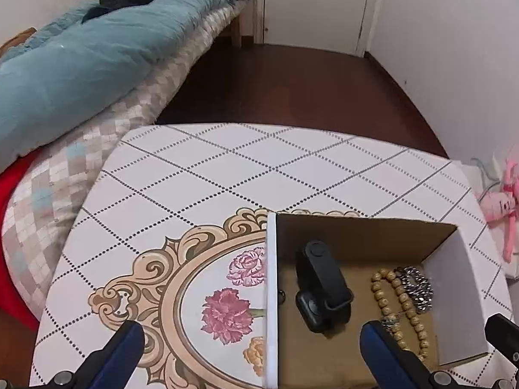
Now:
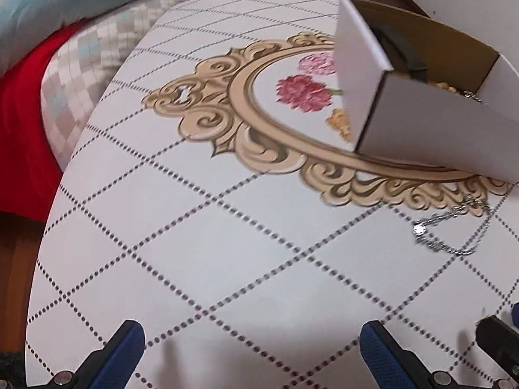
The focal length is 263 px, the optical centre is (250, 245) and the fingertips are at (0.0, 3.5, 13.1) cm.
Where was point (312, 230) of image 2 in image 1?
out of view
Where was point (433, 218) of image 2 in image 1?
out of view
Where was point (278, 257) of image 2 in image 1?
out of view
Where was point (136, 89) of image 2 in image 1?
[83, 279]
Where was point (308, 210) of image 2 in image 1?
out of view
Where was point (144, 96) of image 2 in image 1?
[90, 293]
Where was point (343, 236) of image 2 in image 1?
out of view
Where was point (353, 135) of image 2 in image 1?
[264, 369]
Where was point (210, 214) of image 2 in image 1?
out of view
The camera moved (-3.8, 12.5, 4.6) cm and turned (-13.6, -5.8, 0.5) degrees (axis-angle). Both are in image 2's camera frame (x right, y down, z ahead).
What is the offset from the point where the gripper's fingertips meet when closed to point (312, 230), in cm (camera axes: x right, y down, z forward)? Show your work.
Same point in image 1: out of view, so can't triangulate
Depth: about 14.4 cm
Right of the camera = (x - centre x) * depth / focal length = (312 - 250) * 14.4 / 263 = 3.4 cm
Down from the camera = (y - centre y) * depth / focal length = (230 - 245) * 14.4 / 263 = -0.8 cm
Offset = (right, down, depth) - fingertips = (3.4, -0.8, 14.4) - (0.0, 3.5, 13.1) = (3.4, -4.3, 1.3) cm
Between the fingers? no
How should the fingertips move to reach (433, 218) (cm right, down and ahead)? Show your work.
Same point in image 1: out of view, so can't triangulate
Depth: about 13.8 cm
Right of the camera: about 11.7 cm
Down from the camera: about -1.7 cm
Offset = (right, down, depth) - fingertips = (11.7, -1.7, 13.8) - (0.0, 3.5, 13.1) = (11.7, -5.2, 0.7) cm
Between the fingers? no
